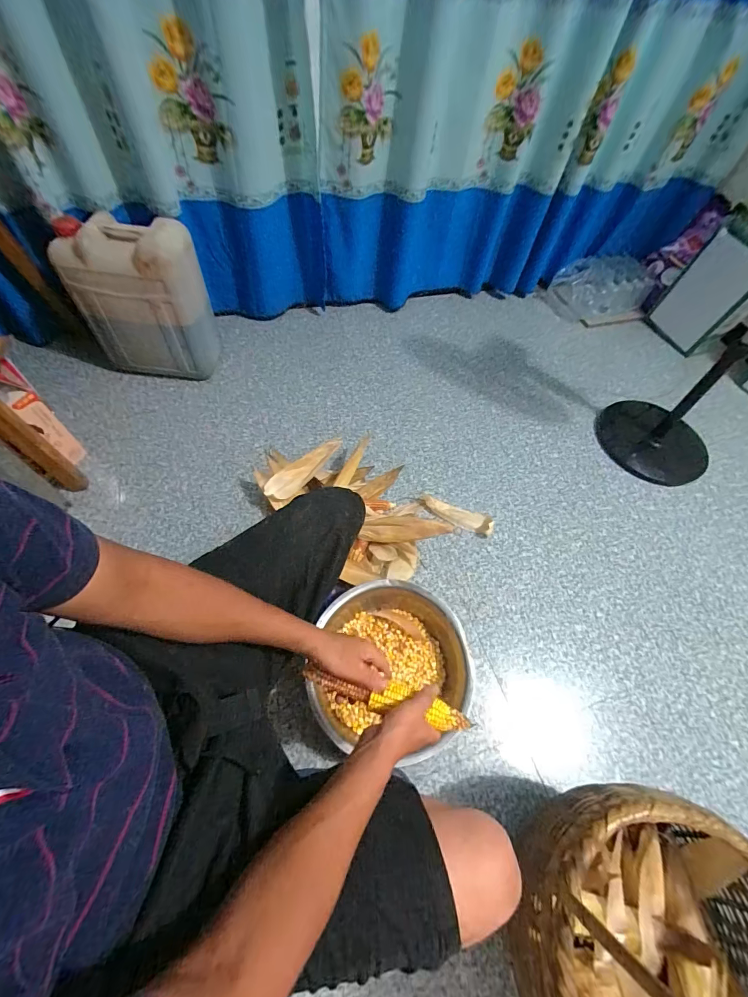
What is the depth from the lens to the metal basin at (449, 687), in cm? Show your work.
Edge pixels: (401, 581), (402, 767)
Actual size across the view: about 39.6 cm
Size in pixels = sqrt((402 - 401)^2 + (767 - 581)^2) = 186 px
Focal length: about 380 px
Depth = focal length * actual size / size in pixels = 380 * 39.6 / 186 = 80.9 cm
